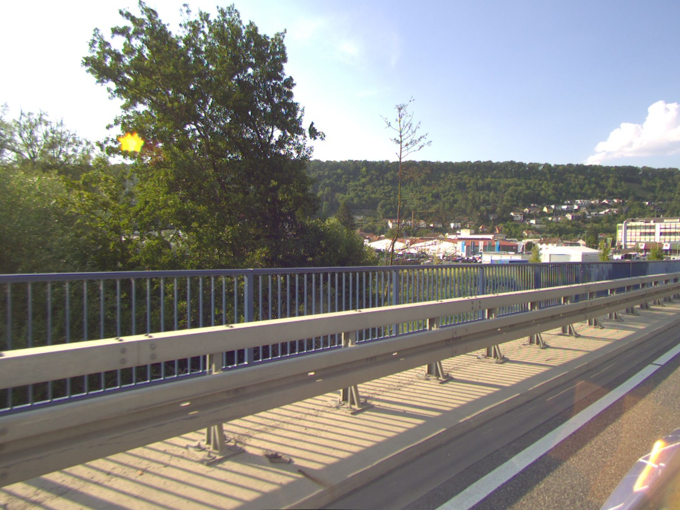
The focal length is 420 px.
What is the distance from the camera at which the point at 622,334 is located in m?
7.51

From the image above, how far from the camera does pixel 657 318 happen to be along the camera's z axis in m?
9.44

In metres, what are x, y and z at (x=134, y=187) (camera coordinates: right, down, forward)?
(-9.05, -2.86, 17.96)

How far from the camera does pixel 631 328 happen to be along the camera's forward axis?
26.7 ft

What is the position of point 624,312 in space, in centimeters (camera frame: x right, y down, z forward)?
(641, 125, 1001)

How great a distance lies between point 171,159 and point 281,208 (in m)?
5.37

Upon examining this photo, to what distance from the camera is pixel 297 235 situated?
19.6 m

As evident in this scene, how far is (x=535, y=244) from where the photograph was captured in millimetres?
51693

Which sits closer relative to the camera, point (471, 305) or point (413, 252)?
point (471, 305)

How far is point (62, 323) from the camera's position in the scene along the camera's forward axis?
42.1 feet

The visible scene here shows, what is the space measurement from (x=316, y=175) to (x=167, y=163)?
18.6 ft

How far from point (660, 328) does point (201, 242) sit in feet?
39.4

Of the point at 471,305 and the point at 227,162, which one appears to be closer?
the point at 471,305

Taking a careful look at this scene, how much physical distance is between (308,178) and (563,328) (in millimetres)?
11527

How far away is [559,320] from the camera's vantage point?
6.31m

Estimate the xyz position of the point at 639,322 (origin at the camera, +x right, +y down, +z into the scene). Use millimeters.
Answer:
(5917, 1283, 8769)

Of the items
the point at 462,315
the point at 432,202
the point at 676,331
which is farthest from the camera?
the point at 432,202

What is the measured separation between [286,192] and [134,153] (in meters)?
5.70

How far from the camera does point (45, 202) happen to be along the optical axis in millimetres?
16269

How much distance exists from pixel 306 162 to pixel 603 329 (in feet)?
44.0

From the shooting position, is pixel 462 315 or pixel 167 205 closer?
pixel 462 315

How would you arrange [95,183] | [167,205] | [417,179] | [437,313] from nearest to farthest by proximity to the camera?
[167,205] < [95,183] < [417,179] < [437,313]

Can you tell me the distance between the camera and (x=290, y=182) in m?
17.0
